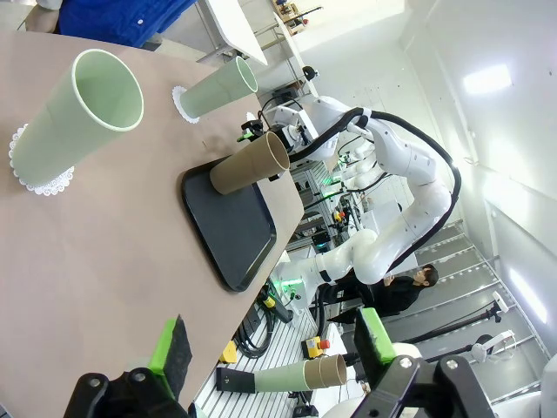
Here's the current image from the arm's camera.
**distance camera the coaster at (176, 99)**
It's 24.4 in away.

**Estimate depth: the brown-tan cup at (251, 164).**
I'd estimate 24.1 in.

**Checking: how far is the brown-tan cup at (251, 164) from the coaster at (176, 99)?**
Around 8.6 in, point to point.

